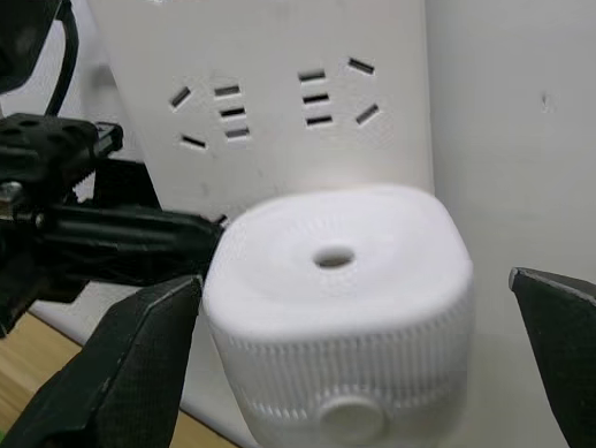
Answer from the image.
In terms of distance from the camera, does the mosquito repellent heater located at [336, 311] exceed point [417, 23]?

no

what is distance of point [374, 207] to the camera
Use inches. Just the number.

4.5

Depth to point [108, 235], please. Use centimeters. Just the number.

13.8

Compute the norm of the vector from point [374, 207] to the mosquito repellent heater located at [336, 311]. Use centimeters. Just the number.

4.2

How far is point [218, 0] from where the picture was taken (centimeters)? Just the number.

11.3

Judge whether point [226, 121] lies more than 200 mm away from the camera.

no

